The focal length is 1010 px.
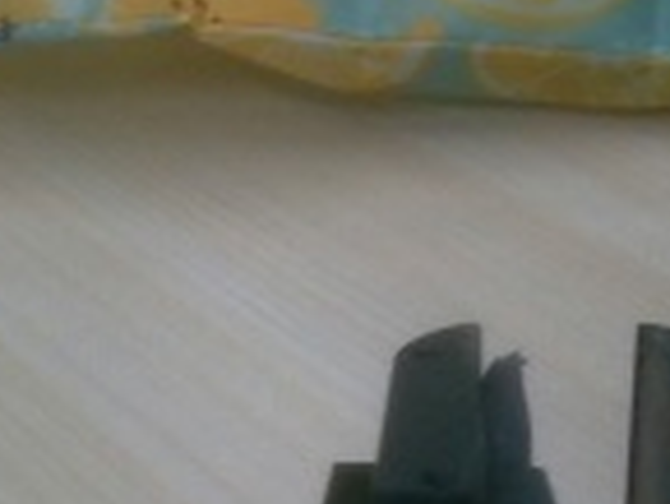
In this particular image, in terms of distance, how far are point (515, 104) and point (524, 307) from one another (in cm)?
5.1

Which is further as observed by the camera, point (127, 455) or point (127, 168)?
point (127, 168)

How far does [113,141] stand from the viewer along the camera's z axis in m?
0.224

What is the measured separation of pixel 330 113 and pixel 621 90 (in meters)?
0.061

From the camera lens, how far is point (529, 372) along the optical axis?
168 millimetres

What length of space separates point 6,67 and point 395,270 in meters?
0.114

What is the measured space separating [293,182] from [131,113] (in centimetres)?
4.5

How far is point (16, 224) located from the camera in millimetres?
214

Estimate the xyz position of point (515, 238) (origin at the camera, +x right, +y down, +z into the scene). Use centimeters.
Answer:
(3.4, -0.3, 18.6)

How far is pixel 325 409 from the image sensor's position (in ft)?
0.565

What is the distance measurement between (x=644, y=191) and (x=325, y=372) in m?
0.069

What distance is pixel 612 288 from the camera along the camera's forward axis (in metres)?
0.175

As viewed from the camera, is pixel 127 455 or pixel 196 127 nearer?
pixel 127 455

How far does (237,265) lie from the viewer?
19.6 cm

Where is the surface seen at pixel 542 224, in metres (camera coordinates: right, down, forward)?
(0.039, -0.005, 0.187)

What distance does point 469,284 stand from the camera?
0.182 meters

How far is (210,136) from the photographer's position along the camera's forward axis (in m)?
0.219

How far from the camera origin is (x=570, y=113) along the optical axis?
8.01 inches

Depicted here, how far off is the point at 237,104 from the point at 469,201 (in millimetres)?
59

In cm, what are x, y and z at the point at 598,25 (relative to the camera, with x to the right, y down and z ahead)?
(5.1, -4.4, 19.4)
